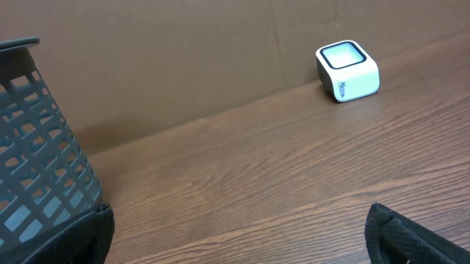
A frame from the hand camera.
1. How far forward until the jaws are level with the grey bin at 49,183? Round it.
~17 cm
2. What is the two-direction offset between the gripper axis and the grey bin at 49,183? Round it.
left 24 cm / down 12 cm
